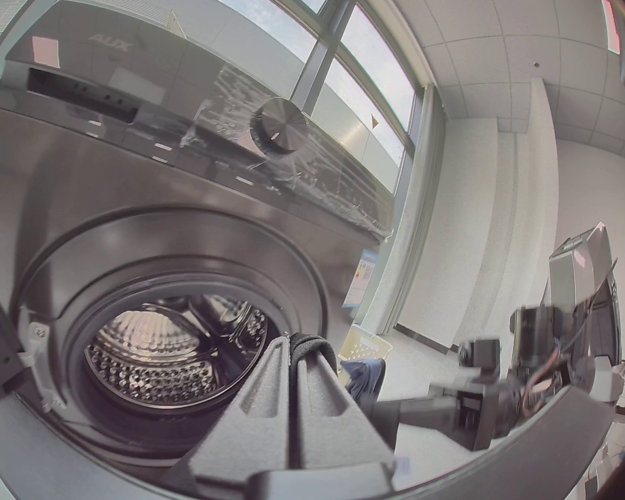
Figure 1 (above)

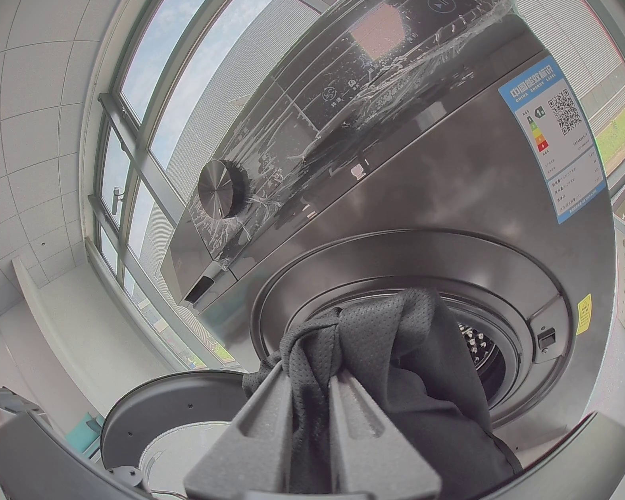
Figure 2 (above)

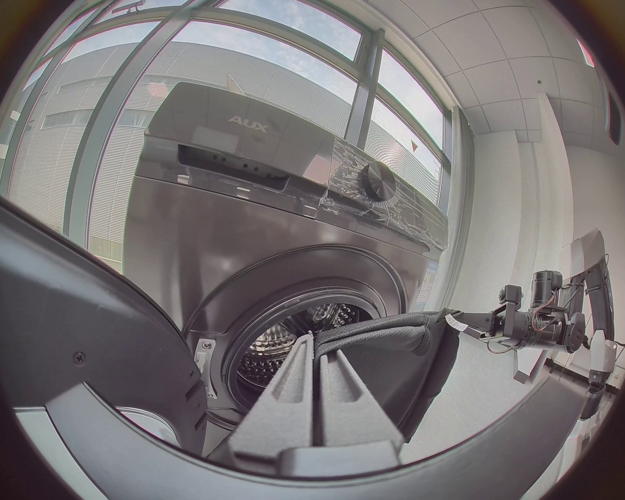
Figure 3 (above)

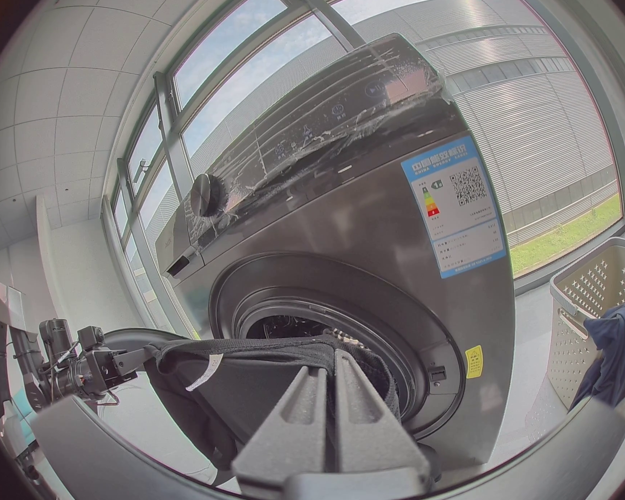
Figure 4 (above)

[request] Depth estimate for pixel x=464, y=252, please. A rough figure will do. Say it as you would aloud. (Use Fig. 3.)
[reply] sixty-seven inches
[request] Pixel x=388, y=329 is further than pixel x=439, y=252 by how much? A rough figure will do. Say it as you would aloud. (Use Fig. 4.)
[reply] two inches
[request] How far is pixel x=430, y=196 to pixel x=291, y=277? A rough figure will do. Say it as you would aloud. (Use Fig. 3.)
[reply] eighty-one inches
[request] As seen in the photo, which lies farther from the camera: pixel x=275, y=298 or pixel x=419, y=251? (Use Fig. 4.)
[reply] pixel x=275, y=298
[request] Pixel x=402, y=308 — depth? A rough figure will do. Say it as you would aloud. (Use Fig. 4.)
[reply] seven inches
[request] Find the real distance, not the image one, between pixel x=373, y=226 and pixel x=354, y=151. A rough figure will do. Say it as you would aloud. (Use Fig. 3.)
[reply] four inches
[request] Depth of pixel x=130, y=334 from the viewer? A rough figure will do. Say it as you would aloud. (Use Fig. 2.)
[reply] ninety-eight inches
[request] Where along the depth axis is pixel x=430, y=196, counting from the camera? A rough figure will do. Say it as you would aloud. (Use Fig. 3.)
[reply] sixty-three inches
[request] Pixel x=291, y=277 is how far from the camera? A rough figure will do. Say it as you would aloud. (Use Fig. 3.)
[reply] nine inches
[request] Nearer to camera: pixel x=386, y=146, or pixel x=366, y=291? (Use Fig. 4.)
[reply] pixel x=386, y=146
